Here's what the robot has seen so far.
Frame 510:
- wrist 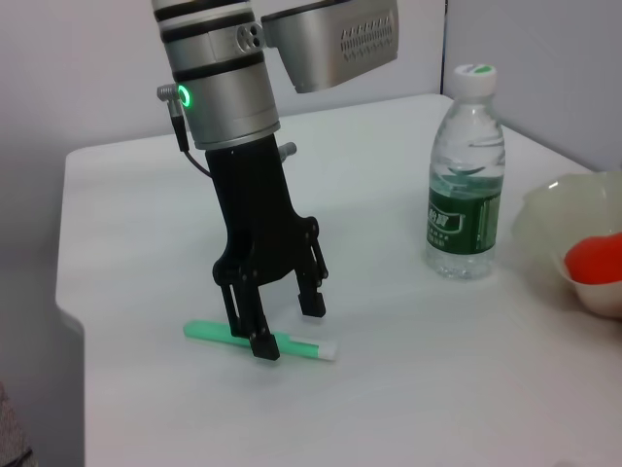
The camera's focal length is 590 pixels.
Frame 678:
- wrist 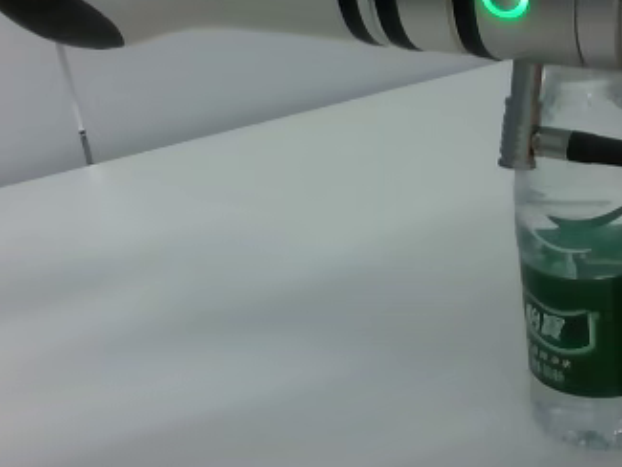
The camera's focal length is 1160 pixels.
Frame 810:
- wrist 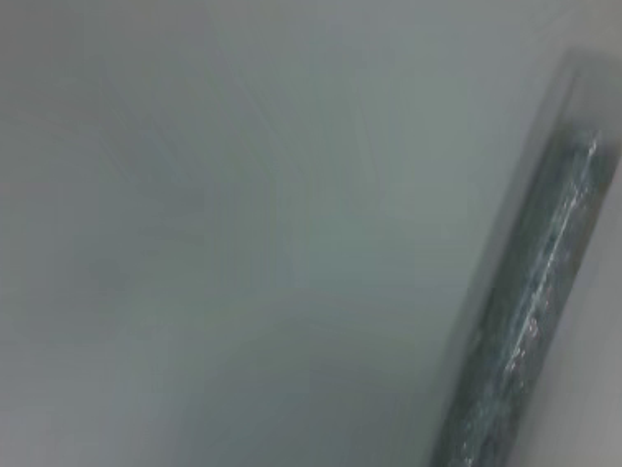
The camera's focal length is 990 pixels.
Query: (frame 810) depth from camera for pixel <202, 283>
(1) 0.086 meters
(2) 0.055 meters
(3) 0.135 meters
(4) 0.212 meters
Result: 4
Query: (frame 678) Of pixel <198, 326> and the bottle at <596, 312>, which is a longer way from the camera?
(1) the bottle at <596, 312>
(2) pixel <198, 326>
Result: 2
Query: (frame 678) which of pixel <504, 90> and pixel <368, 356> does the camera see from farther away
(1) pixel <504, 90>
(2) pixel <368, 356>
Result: 1
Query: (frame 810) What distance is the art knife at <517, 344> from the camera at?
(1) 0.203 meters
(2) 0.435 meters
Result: 1
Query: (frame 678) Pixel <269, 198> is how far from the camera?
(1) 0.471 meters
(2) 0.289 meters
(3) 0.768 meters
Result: 3
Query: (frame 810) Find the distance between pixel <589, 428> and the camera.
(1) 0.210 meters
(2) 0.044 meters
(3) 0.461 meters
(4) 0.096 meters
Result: 1
